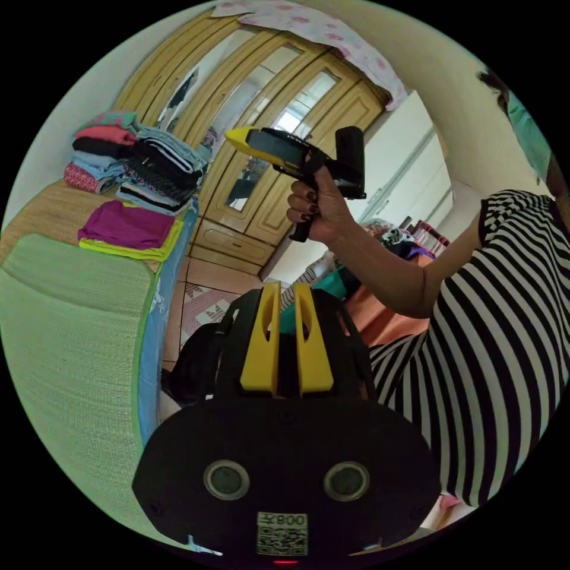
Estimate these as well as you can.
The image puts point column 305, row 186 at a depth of 20 cm.
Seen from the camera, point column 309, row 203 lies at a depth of 21 cm.
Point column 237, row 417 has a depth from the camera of 4 cm.
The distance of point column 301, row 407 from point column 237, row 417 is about 2 cm.
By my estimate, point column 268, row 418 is 5 cm from the camera.
